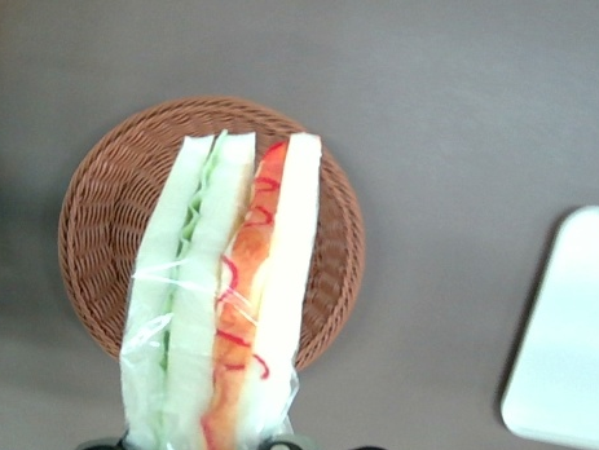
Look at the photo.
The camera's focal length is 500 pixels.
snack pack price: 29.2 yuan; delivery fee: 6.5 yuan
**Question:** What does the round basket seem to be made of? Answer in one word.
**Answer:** Wicker

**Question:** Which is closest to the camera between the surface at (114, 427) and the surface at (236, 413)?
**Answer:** surface at (236, 413)

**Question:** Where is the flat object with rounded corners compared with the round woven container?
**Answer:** It is to the right of the round woven container.

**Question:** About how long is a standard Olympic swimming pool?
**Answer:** 50 metres

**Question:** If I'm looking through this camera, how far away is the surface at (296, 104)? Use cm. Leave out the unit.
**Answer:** 50.8

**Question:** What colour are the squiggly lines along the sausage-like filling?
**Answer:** Red

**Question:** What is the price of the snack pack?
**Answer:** 29.2 yuan

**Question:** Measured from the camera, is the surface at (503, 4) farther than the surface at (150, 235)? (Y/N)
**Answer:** Y

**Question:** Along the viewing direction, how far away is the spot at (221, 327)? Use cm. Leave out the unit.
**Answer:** 13.6

